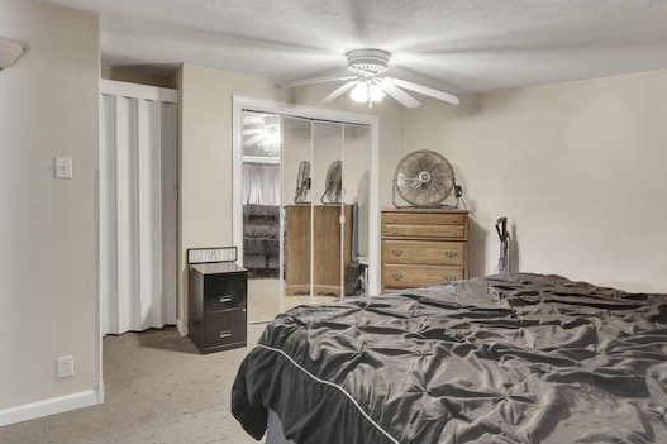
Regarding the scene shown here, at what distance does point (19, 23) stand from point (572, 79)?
392 cm

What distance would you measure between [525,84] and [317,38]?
7.07ft

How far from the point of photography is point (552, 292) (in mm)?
2296

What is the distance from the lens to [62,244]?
2.33 meters

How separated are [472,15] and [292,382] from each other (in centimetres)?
209

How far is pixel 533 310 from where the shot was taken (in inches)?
77.7

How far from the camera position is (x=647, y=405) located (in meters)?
1.12

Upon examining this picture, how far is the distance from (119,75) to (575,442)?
13.0 ft

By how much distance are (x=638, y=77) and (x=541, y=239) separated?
4.87 ft

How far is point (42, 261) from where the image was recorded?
2267mm

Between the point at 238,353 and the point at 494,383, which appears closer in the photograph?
the point at 494,383

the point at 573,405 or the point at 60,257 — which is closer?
the point at 573,405

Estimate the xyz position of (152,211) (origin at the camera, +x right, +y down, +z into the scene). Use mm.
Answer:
(-1574, -90, 3684)

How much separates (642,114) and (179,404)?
152 inches

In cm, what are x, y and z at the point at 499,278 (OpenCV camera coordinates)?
(98, 33, 261)

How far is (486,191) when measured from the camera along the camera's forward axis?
432cm

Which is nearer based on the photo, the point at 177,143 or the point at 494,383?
the point at 494,383

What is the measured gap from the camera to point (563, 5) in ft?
7.34

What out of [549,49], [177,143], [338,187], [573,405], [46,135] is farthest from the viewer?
[338,187]

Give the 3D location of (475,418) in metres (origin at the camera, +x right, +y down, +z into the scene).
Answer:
(0.33, 0.46, 1.04)

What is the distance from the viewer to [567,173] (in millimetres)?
3804

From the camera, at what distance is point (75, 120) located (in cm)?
233

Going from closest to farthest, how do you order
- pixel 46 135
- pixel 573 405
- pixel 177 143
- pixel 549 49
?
pixel 573 405 → pixel 46 135 → pixel 549 49 → pixel 177 143
